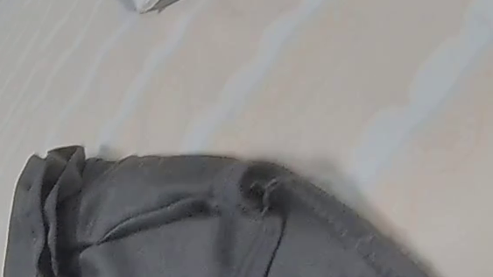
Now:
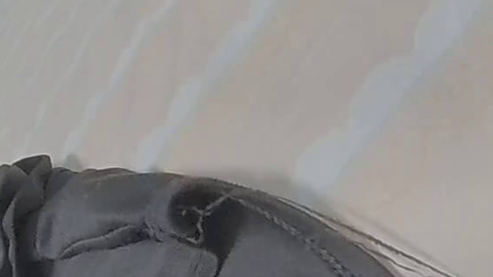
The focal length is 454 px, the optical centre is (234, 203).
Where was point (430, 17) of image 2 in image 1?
[426, 71]
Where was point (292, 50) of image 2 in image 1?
[301, 92]
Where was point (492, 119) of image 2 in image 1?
[478, 169]
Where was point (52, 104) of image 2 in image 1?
[63, 124]
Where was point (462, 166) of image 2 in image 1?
[451, 210]
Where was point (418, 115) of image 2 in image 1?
[414, 161]
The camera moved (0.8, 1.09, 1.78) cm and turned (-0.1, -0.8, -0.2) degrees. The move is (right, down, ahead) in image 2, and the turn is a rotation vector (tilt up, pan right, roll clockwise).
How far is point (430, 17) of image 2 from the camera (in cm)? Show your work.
Same point in image 1: (426, 71)
Lens distortion: too large to triangulate
Depth ≈ 12.2 cm
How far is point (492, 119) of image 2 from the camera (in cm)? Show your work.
Same point in image 1: (478, 169)
Lens distortion: too large to triangulate
Depth ≈ 10.2 cm
